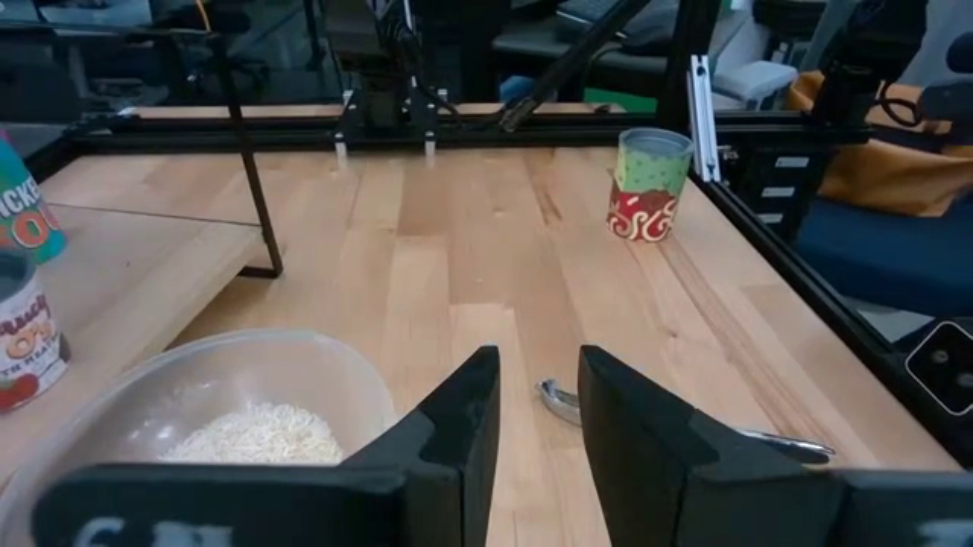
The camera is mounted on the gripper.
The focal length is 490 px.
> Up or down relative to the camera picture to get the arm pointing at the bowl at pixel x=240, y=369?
Down
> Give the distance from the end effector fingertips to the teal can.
37.6cm
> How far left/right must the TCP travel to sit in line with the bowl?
Left by 15.0cm
